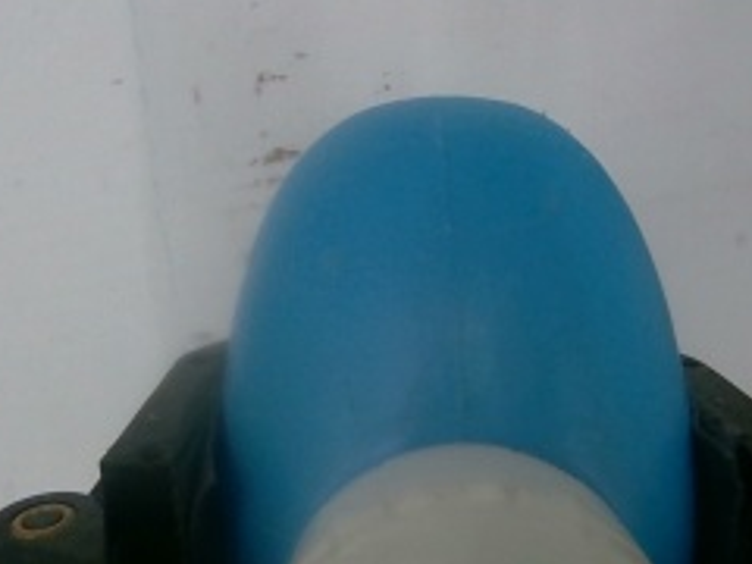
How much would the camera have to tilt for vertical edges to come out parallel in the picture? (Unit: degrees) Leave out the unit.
81
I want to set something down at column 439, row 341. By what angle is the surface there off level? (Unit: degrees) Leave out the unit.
29
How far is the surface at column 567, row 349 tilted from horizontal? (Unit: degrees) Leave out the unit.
37
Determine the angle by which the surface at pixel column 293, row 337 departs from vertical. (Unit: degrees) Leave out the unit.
54
